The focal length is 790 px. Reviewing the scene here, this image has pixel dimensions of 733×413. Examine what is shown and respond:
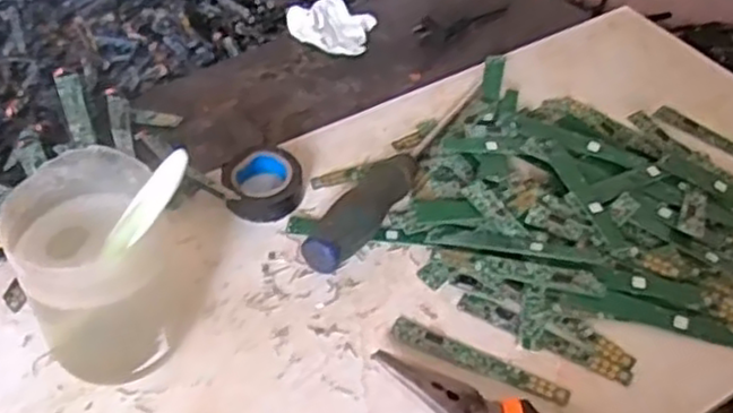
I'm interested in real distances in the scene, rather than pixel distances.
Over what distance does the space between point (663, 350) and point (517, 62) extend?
256 millimetres

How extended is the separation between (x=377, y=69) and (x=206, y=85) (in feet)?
0.441

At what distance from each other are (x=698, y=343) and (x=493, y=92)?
22.5 cm

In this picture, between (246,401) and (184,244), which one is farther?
(184,244)

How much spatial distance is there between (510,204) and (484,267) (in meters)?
0.050

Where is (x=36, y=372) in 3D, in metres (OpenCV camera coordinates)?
(-0.176, 0.089, 0.416)

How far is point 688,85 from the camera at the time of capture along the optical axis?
607mm

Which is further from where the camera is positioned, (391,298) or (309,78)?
(309,78)

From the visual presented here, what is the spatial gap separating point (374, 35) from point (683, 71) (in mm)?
240

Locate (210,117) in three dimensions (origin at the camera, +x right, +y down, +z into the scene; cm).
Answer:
(-11.5, -6.6, 58.0)

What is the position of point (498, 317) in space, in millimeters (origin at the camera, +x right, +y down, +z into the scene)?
(75, 63, 456)

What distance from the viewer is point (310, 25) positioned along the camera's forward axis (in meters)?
0.631

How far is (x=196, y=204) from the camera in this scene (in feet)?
1.651

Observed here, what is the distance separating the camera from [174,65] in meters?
1.209

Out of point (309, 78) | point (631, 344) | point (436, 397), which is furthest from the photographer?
point (309, 78)

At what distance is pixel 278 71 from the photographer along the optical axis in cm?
61.9

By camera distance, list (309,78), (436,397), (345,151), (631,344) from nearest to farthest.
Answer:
(436,397)
(631,344)
(345,151)
(309,78)

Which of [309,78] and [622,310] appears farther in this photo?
[309,78]

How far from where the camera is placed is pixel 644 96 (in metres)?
0.603

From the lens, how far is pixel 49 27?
1283 mm

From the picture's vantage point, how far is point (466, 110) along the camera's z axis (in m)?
0.564

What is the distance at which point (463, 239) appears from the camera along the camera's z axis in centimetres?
48.7

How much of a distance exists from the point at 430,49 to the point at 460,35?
3.6 centimetres
